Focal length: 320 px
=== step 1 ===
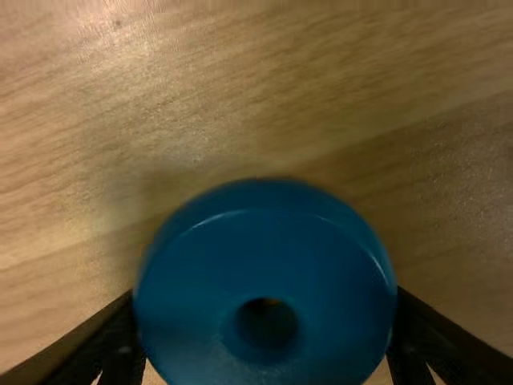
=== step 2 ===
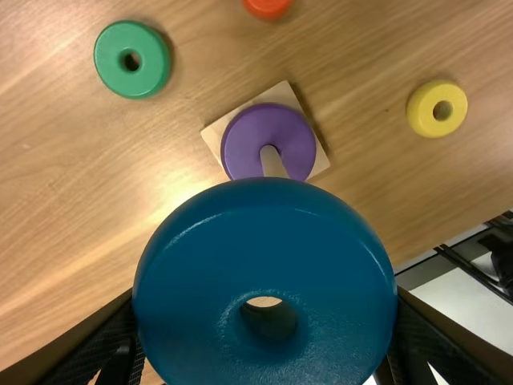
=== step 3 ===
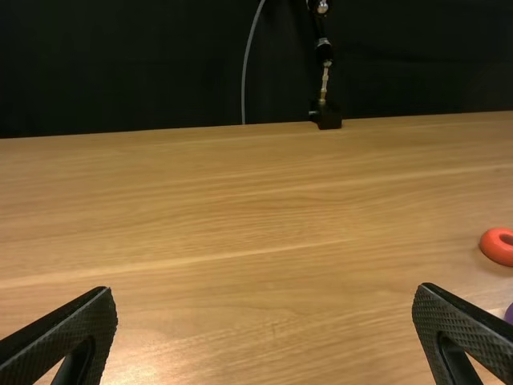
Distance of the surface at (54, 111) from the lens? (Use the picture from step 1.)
About 76 mm.
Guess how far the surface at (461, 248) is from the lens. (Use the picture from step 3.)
About 328 mm.
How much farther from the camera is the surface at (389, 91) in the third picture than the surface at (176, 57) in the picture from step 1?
667 mm.
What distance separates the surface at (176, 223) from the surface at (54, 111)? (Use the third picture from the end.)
About 41 mm.
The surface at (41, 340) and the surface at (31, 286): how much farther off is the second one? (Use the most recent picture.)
About 213 mm.
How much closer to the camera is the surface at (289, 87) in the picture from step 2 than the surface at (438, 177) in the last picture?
200 mm.
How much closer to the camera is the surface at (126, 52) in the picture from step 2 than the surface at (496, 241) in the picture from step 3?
67 mm.
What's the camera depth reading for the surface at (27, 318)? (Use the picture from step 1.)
About 95 mm.
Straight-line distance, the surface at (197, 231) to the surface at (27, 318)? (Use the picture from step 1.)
About 69 mm.
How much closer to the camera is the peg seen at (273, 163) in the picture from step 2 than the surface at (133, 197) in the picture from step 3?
186 mm.
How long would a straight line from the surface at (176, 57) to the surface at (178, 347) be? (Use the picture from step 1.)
About 70 mm.
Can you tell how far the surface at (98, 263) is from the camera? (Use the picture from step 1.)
About 89 mm.
